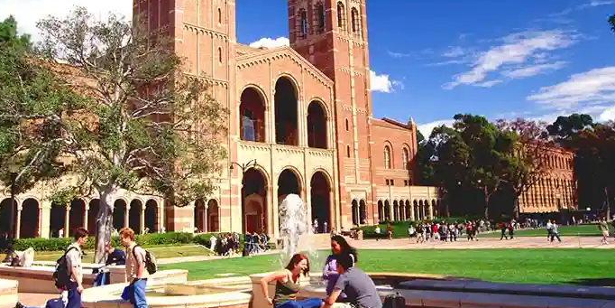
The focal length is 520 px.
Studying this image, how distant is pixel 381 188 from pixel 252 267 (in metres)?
40.0

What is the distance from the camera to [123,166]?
20.9m

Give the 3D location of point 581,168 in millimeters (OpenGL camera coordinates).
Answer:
(35923, -1884, -70176)

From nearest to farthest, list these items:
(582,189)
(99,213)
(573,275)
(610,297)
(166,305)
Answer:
(610,297), (166,305), (573,275), (99,213), (582,189)

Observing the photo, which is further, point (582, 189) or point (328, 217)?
point (582, 189)

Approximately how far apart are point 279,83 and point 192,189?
28.8 meters

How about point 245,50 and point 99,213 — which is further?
point 245,50

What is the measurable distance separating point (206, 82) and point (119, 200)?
16071mm

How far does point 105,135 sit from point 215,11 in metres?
24.6

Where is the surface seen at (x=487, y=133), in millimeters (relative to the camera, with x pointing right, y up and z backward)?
(20072, 2327, -59281)

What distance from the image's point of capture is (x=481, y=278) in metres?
13.0

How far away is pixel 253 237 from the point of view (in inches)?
1282

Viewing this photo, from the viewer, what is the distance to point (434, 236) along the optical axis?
137 ft

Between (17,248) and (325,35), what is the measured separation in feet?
122

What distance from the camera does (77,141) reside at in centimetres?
2043

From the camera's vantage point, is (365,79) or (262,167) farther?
(365,79)

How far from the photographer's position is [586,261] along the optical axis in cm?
1698

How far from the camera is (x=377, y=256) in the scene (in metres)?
23.2

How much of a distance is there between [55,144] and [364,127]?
3927cm

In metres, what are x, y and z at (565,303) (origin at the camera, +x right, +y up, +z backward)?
(2.99, -1.73, -6.18)

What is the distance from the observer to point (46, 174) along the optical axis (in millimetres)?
21777

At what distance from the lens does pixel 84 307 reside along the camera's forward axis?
891 cm

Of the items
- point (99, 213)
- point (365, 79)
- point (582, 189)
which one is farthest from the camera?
point (582, 189)
